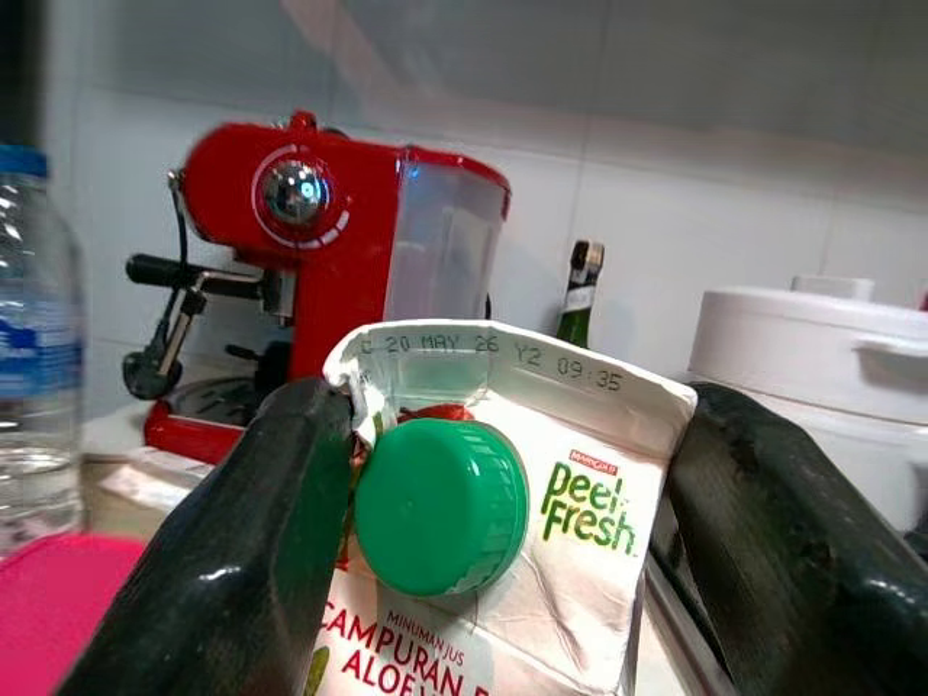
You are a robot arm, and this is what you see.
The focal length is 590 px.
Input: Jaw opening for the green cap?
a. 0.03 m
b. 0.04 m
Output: a. 0.03 m
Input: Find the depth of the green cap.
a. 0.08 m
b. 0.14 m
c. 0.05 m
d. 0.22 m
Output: a. 0.08 m
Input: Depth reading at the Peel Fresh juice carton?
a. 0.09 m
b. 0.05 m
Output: a. 0.09 m
